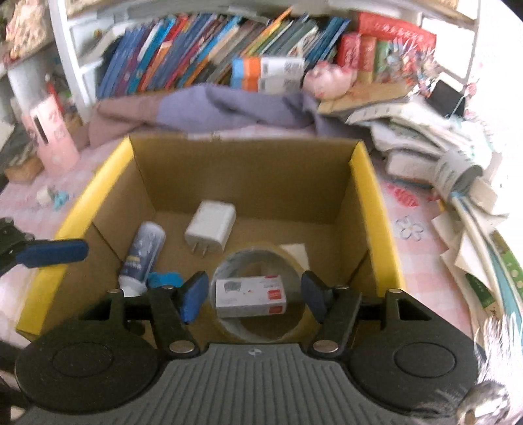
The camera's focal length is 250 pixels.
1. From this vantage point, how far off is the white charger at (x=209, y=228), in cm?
26.3 cm
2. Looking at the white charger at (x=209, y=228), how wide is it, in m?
0.046 m
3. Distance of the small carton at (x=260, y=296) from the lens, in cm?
16.0 cm
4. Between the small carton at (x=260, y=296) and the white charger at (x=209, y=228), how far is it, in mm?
123 mm
